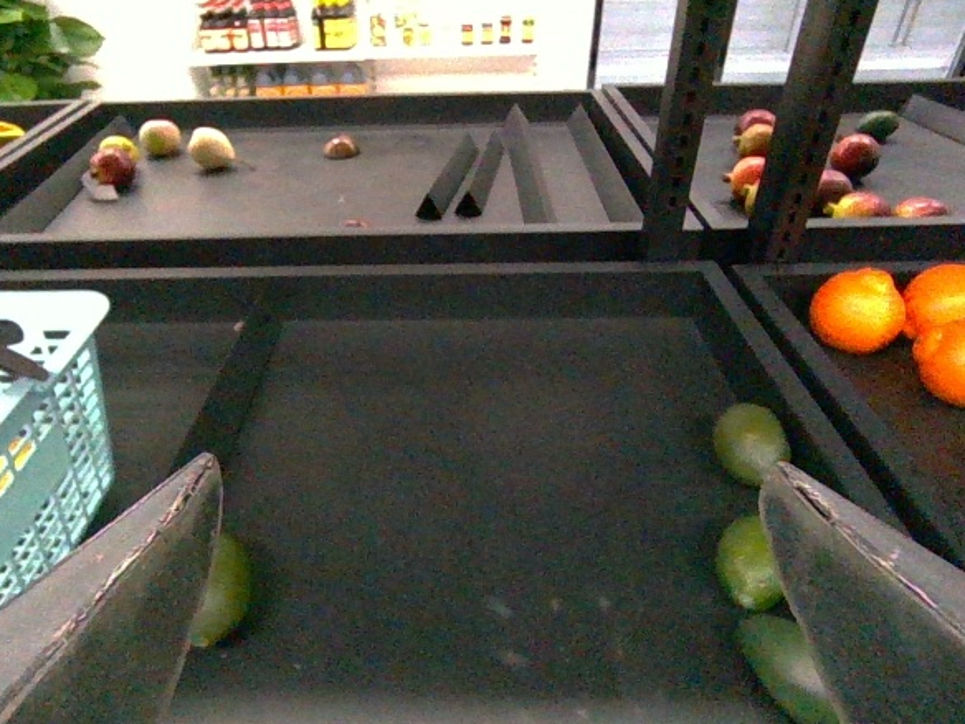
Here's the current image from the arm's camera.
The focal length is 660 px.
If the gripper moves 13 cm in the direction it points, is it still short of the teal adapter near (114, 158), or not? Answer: Not in view
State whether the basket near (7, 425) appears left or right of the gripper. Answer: Left
